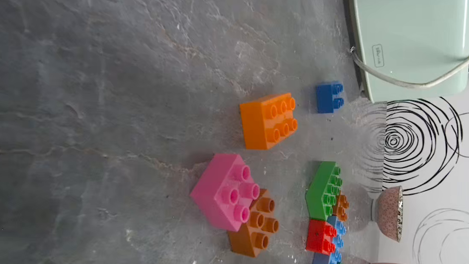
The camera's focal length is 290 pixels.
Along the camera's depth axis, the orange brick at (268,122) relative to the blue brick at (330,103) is closer.
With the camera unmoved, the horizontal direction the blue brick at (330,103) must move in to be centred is left.
